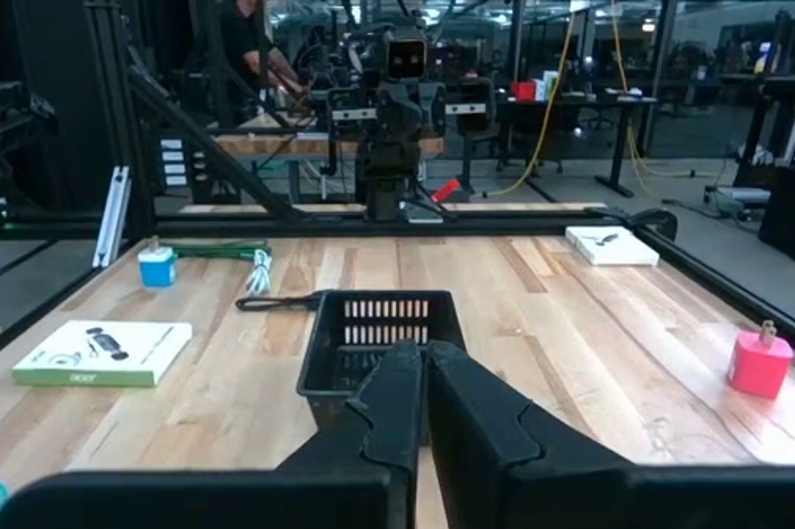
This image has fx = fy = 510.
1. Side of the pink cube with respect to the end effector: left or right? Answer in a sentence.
Measured against the claw, the pink cube lies right.
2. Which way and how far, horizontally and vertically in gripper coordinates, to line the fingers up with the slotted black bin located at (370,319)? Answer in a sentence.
To center the slotted black bin located at (370,319) on the tool axis, the gripper moves 2.3 cm left and 13.8 cm down.
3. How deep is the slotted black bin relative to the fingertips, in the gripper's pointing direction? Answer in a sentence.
To be level with the slotted black bin, the gripper must still advance 31.8 cm.
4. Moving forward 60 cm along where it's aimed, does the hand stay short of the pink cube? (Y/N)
N
